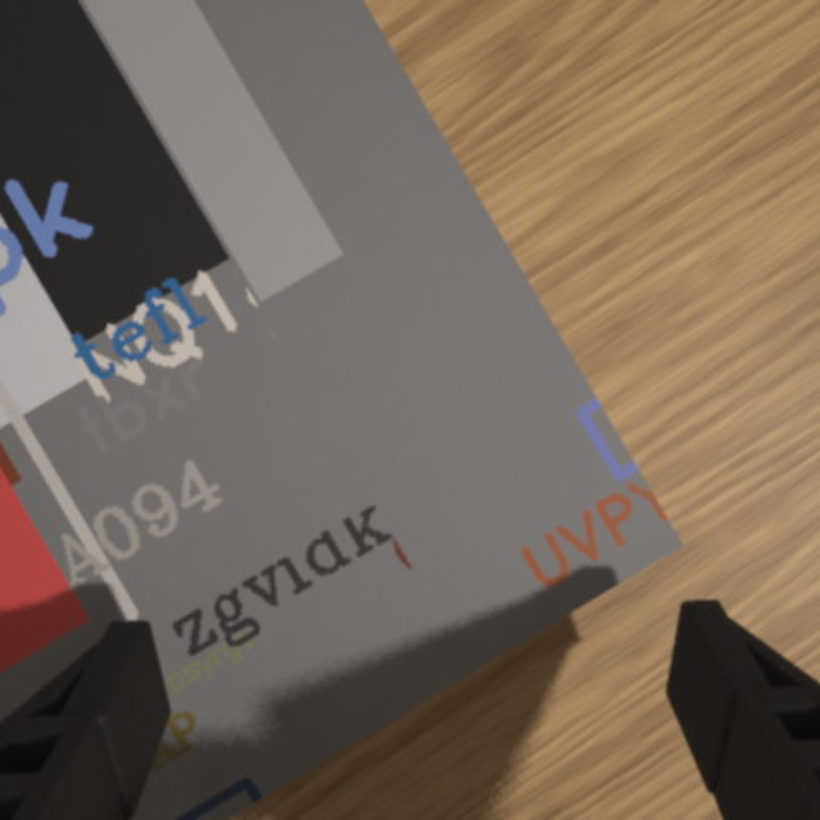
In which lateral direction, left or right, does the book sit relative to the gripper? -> From what I can see, left.
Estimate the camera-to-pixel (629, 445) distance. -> Somewhere near 0.132 metres.
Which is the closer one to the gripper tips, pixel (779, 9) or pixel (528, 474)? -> It's pixel (528, 474) that's closer.
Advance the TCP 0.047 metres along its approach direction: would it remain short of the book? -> no
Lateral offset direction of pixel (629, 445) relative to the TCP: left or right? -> It's right for pixel (629, 445).
